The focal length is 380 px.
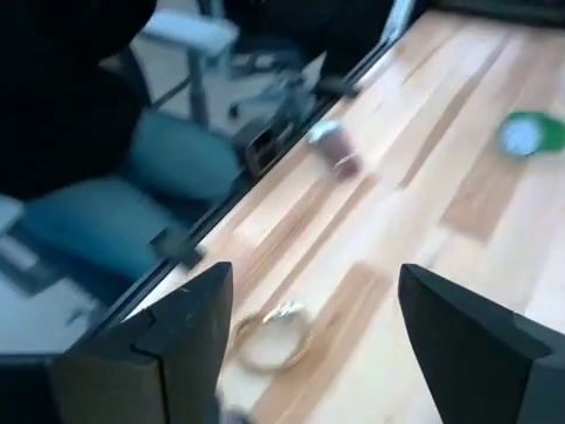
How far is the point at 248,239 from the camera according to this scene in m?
0.380

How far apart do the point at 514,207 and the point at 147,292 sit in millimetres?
356

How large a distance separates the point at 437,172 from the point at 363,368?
0.727ft

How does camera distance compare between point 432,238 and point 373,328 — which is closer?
point 373,328

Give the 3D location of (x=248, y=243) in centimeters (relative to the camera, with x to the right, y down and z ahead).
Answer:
(-3.3, 3.1, 37.7)

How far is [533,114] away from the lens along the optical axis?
40.4 cm

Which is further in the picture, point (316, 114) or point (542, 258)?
point (316, 114)

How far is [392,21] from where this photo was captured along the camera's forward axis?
582 millimetres

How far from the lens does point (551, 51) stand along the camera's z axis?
1.685 ft

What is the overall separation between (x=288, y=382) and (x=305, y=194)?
0.190 m

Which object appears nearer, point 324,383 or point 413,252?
point 324,383

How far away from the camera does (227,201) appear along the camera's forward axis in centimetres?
41.4

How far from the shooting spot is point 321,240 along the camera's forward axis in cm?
36.8

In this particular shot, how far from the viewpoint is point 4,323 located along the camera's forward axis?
95.6cm

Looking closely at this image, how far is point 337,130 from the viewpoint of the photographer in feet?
1.394

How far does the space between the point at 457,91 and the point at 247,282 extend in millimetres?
361

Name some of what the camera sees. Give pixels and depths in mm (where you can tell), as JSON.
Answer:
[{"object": "ring", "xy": [274, 336]}, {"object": "tape roll", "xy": [534, 133], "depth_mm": 379}]

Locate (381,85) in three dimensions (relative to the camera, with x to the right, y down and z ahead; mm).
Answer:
(134, -170, 515)
